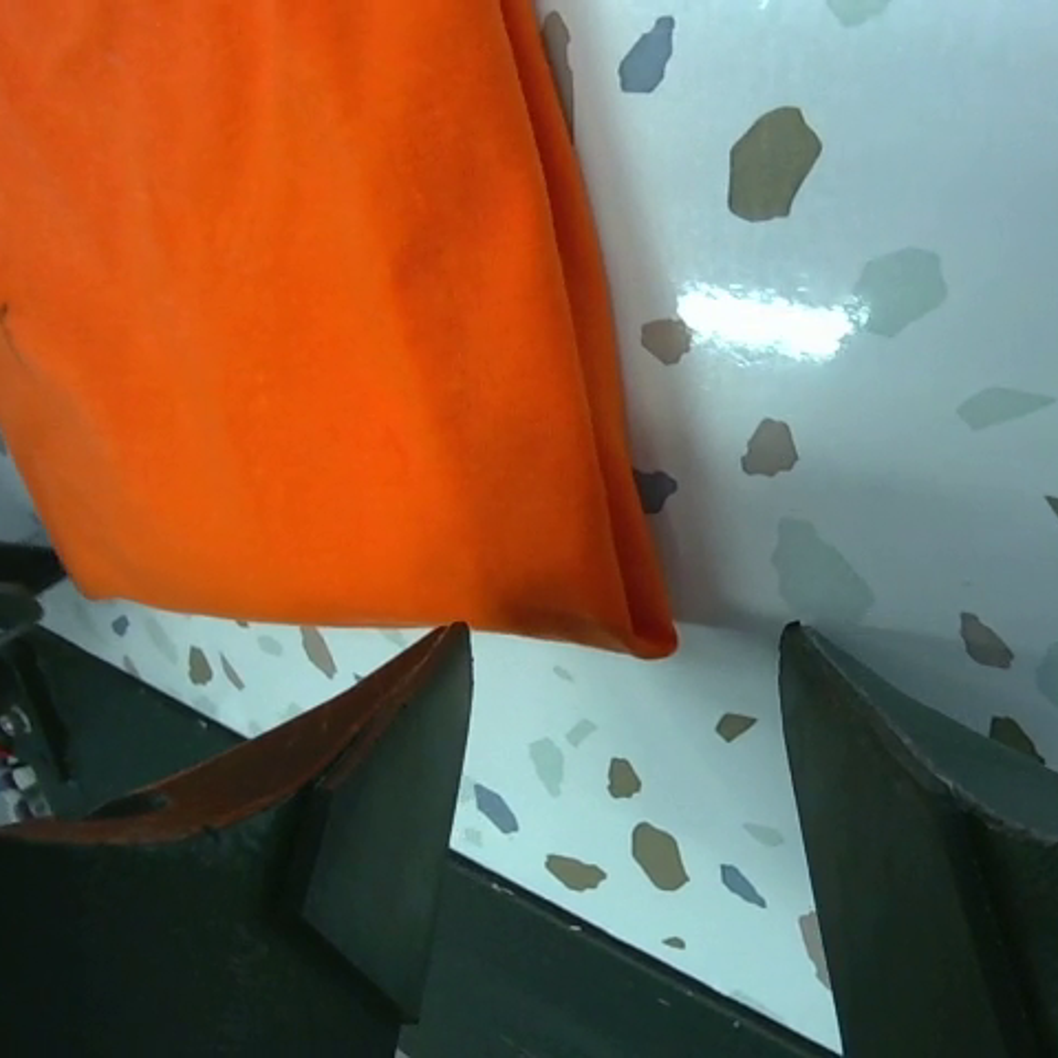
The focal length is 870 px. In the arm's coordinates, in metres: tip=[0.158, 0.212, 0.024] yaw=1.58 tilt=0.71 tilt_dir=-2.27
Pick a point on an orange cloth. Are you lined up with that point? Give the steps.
Orange cloth: at (258, 254)
Where the gripper would land if lowered vertically: (642, 632)
Error right in the image ≈ -0.074 m
Error up in the image ≈ 0.060 m
Image right, in the arm's axes = (cos(yaw), sin(yaw)) = (cos(1.58), sin(1.58)) = (-0.009, 1.000)
Image up, in the arm's axes = (-sin(yaw), cos(yaw)) = (-1.000, -0.009)
Move = error right × image right + error up × image up = -0.074 × (-0.009, 1.000) + 0.060 × (-1.000, -0.009) = (-0.059, -0.075) m
Goal = tip + move = (0.158, 0.212) + (-0.059, -0.075) = (0.099, 0.137) m
Distance to move = √((-0.059)² + (-0.075)²) = 0.095 m
Lined up (within 0.02 m)? 0.095 ≥ 0.02, so no
